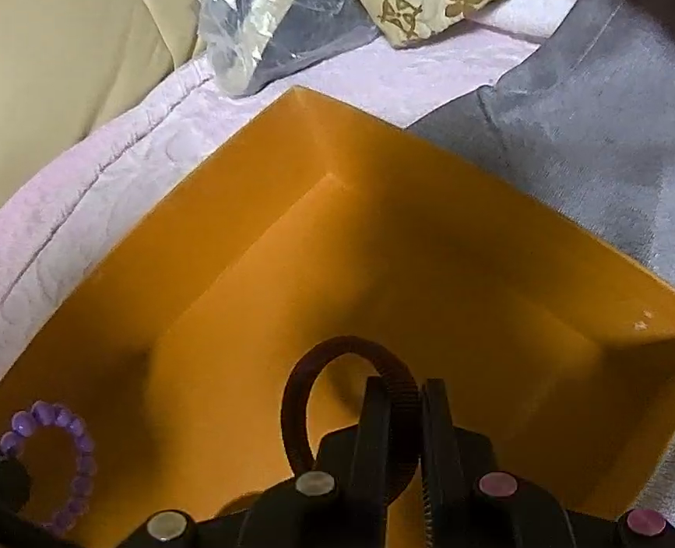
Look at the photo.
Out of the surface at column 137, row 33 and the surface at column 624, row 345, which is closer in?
The surface at column 624, row 345
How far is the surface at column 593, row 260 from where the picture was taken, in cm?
13.5 cm
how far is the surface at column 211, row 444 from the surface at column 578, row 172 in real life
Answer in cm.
21.6 cm
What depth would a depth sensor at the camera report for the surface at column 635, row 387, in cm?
15.3 cm
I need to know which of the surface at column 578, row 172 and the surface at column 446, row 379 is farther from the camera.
The surface at column 578, row 172
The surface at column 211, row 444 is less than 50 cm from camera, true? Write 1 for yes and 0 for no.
1
